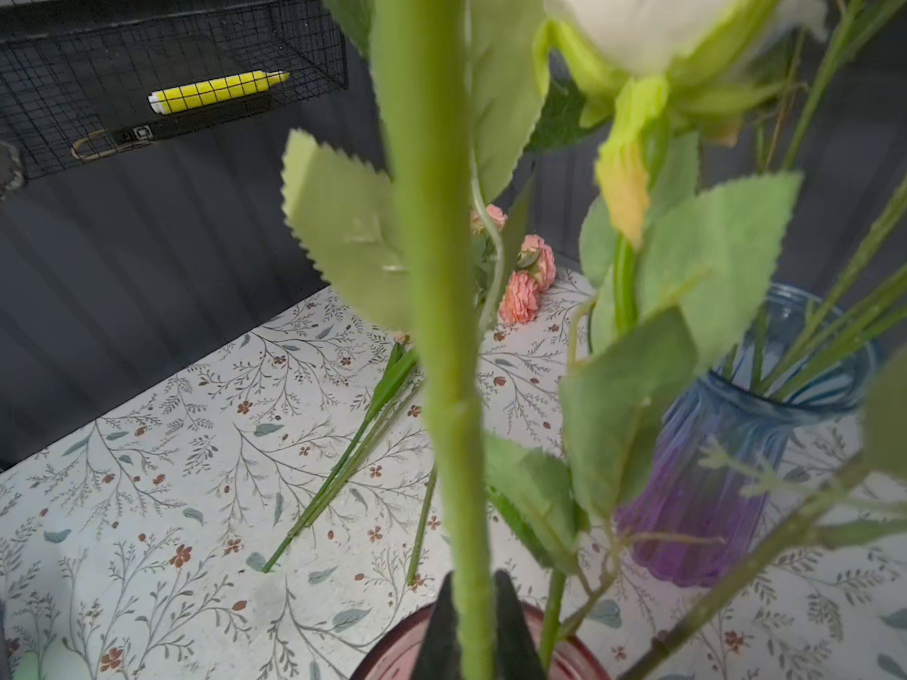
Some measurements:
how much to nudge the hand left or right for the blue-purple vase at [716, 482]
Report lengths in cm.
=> Right by 15.3 cm.
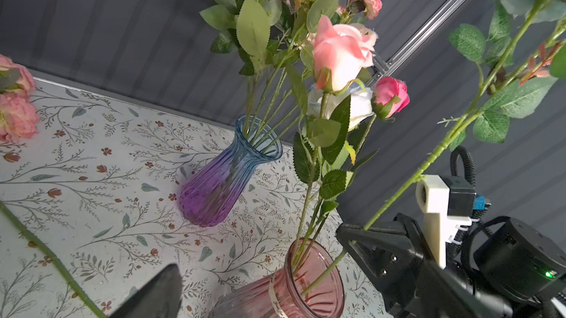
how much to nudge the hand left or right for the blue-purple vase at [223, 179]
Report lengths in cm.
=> Left by 13.3 cm.
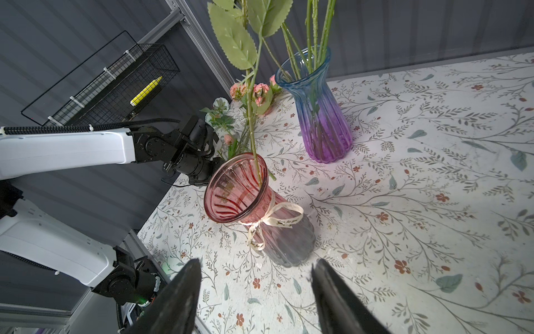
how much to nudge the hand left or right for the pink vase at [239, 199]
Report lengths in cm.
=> Left by 2.5 cm.
